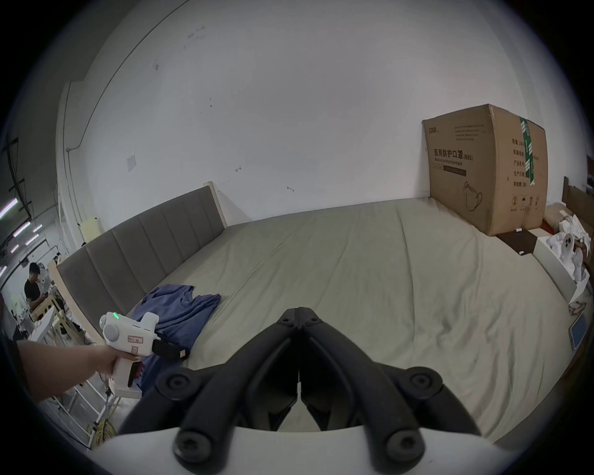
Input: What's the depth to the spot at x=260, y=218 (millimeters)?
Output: Looks like 1267 mm.
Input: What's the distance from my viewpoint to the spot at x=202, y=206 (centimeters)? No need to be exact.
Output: Close to 108 cm.
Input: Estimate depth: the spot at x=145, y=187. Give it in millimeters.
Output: Depth: 1371 mm.
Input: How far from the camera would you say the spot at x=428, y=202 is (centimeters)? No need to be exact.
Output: The depth is 82 cm.
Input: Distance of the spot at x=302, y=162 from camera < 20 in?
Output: no
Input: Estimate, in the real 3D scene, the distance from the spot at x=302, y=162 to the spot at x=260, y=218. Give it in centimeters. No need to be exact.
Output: Around 50 cm.
